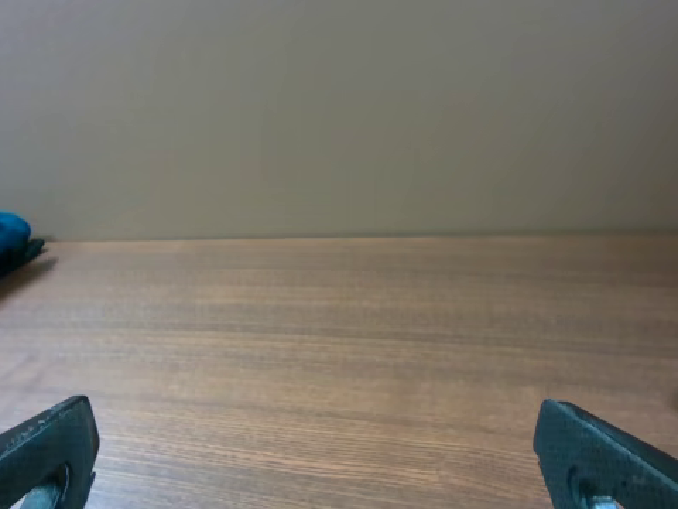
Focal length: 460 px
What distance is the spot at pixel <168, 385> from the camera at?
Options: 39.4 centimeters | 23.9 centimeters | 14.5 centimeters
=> 39.4 centimeters
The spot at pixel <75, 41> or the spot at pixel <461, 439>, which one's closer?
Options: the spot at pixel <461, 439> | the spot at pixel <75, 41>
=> the spot at pixel <461, 439>
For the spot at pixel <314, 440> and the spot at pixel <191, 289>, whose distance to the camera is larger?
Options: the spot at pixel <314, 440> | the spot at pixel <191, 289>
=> the spot at pixel <191, 289>
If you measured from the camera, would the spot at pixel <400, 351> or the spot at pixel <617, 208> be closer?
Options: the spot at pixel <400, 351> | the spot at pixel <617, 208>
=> the spot at pixel <400, 351>
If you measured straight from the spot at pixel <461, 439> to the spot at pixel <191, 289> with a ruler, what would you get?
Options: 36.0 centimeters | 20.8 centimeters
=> 36.0 centimeters
